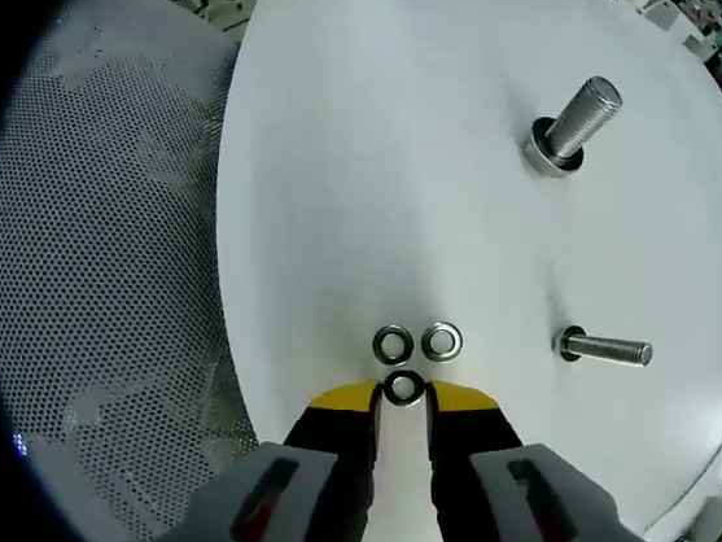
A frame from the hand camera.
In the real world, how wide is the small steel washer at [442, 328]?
Approx. 2.0 cm.

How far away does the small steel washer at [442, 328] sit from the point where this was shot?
Approx. 12.6 cm.

